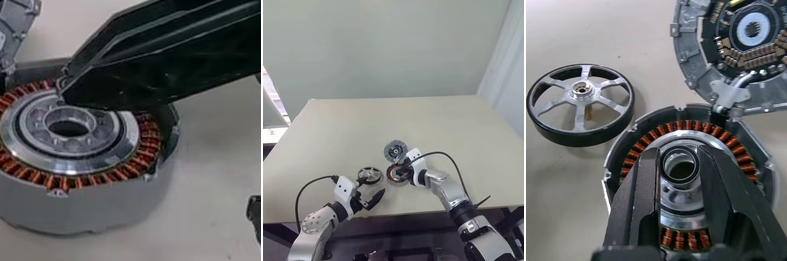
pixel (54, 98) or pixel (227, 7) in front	pixel (227, 7)
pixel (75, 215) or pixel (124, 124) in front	pixel (75, 215)
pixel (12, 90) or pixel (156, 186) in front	pixel (156, 186)
